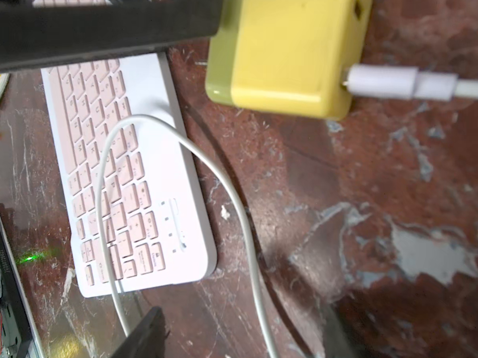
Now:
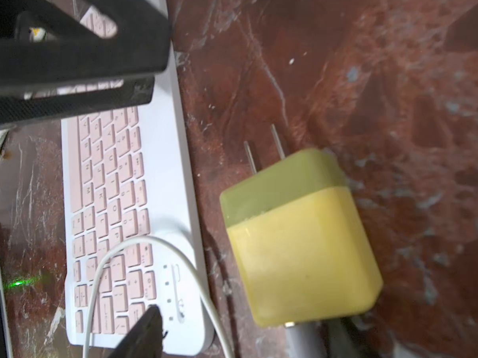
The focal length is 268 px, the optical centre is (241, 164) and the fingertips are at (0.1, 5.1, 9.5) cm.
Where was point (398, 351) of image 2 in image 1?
[395, 233]
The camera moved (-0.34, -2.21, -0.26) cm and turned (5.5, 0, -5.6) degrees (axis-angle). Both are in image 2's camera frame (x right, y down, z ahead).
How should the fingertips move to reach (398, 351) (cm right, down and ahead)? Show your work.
Match in image 1: (395, 233)
Lens distortion: small, but non-square pixels can throw off triangulation
Estimated depth ≈ 8.5 cm
Right of the camera ≈ 5.0 cm
Down from the camera ≈ 5.5 cm
Offset = (right, down, depth) − fingertips = (5.0, 5.5, 8.5) − (0.1, 5.1, 9.5) = (4.9, 0.4, -1.0) cm
Is that point where the fingertips would close? maybe
